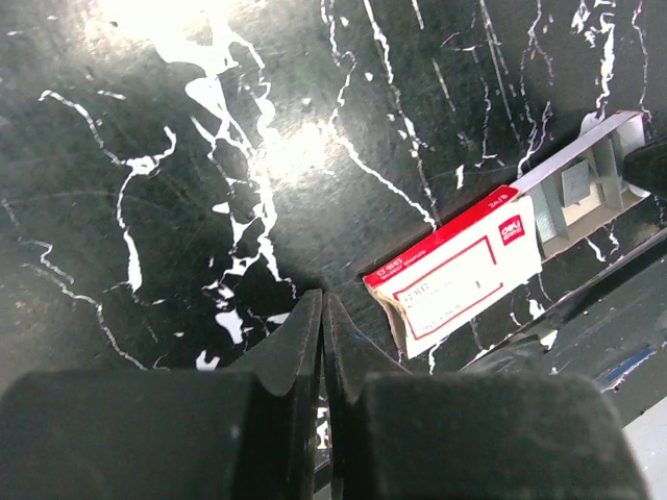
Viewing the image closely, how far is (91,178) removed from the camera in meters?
0.11

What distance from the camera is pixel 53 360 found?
0.13m

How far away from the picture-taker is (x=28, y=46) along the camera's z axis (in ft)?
0.32

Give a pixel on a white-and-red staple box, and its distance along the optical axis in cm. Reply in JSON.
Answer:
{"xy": [459, 273], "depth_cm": 15.6}

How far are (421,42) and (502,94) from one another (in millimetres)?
39

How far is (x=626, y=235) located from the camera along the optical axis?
19.9 cm

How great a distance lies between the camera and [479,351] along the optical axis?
7.60 inches

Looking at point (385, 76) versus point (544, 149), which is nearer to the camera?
point (385, 76)

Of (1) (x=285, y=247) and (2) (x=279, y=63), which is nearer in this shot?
(2) (x=279, y=63)

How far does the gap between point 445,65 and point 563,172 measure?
72 mm

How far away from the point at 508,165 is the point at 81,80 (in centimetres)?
14.5

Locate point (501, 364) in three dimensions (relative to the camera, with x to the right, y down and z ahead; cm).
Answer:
(9.0, 5.6, 20.7)

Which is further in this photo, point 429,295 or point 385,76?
point 429,295

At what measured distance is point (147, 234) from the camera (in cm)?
12.3

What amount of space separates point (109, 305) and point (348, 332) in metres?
0.08

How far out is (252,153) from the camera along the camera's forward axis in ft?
0.41

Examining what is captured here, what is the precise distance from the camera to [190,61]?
110 mm

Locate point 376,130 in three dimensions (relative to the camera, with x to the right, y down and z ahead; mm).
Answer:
(17, -41, 135)
